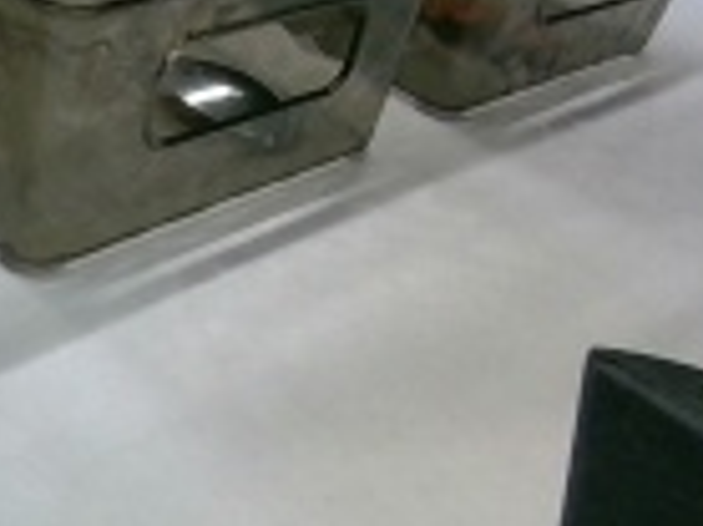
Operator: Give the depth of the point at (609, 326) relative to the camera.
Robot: 0.344 m.
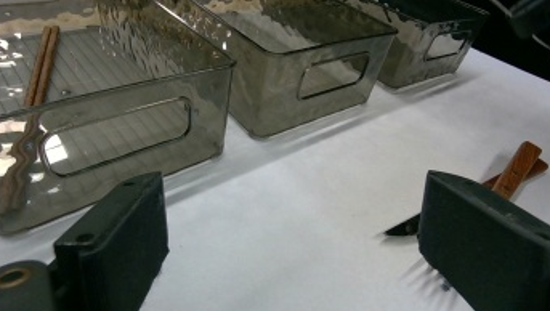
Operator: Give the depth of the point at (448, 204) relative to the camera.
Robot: 0.088 m.
